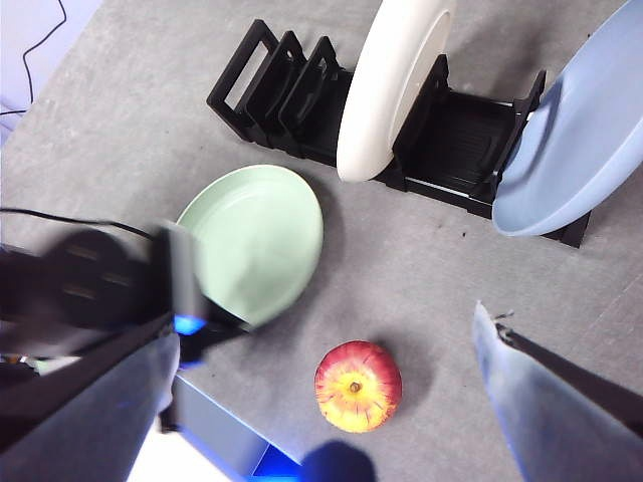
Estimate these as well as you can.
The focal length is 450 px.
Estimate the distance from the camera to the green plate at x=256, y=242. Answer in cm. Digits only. 51.4
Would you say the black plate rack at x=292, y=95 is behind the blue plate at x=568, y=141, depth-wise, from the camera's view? yes
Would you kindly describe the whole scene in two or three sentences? A black rack stands on a grey surface and holds two plates upright, while another plate lies outside it. A red and yellow apple sits nearby. Blurry parts of the gripper reach in from the lower edges, and dark cables are visible on the left.
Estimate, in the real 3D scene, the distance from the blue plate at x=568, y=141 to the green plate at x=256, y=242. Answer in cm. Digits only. 32.4
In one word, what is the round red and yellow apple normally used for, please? Eating
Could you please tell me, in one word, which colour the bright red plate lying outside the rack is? Green
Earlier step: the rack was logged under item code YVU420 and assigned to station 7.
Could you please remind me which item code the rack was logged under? Item code YVU420
